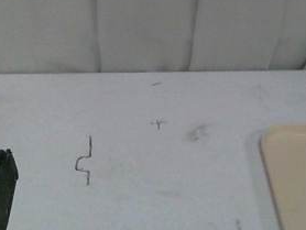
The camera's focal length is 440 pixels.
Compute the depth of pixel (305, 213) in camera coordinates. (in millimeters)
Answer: Close to 419 mm.
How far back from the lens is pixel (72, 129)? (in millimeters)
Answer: Maybe 512 mm.
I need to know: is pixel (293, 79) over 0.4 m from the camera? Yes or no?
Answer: yes
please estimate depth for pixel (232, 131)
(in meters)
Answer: Roughly 0.514 m from the viewpoint.
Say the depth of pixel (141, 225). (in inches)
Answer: The depth is 16.0 in.
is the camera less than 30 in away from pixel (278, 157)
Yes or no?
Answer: yes
